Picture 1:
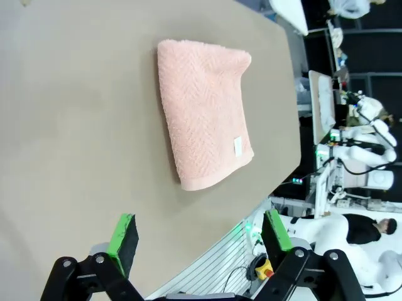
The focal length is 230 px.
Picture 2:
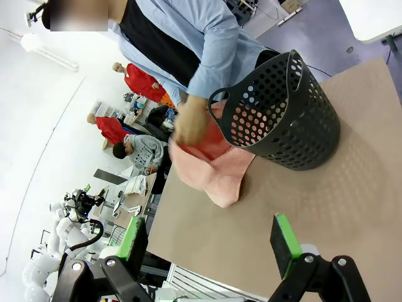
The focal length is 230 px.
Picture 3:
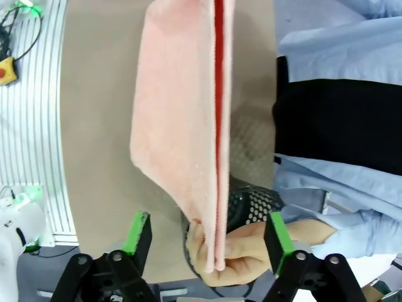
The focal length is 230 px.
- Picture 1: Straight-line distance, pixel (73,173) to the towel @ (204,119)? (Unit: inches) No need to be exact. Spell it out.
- nine inches
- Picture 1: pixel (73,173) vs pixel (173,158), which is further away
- pixel (173,158)
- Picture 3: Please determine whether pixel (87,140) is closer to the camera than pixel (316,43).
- nope
